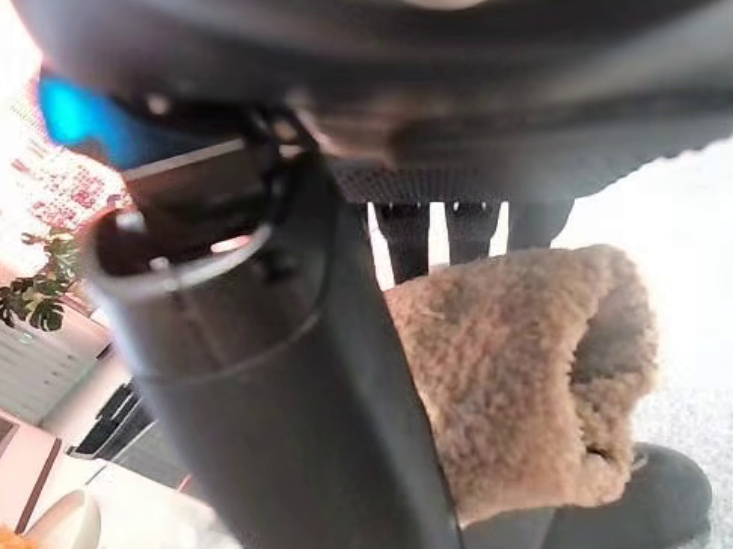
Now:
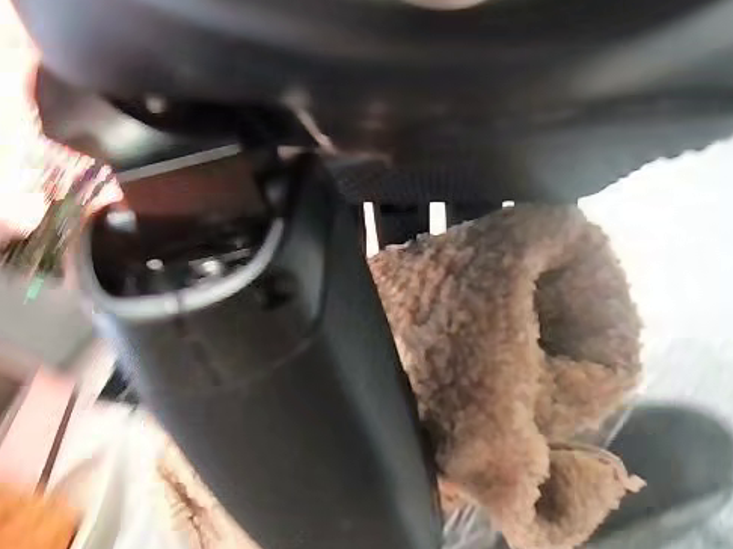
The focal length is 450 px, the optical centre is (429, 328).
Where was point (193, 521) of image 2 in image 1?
hidden
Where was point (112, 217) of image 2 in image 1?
on the gripper
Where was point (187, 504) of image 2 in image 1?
hidden
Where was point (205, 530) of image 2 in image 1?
hidden
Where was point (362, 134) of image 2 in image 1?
on the gripper
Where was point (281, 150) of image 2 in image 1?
on the gripper
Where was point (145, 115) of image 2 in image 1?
on the gripper
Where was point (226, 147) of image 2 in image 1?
on the gripper
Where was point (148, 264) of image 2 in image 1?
on the gripper
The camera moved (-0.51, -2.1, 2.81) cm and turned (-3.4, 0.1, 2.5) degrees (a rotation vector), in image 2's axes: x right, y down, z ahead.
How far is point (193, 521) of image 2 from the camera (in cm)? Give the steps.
In image 1: hidden, so can't triangulate
Estimated depth ≈ 12.3 cm
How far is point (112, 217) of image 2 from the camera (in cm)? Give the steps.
In image 1: it moves with the camera, so can't triangulate
Estimated depth ≈ 6.1 cm
